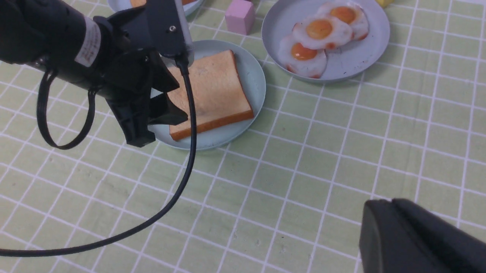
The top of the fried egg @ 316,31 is 2 centimeters above the work surface.
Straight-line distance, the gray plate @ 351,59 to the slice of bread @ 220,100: 20 centimeters.
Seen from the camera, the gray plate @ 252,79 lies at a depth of 51 centimeters.
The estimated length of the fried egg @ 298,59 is 8 centimeters.
